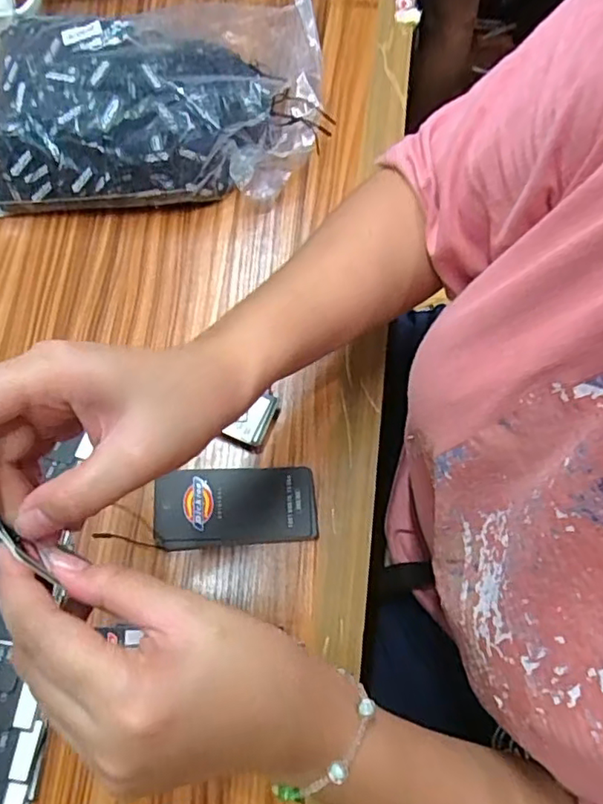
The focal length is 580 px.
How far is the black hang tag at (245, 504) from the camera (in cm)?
40.7
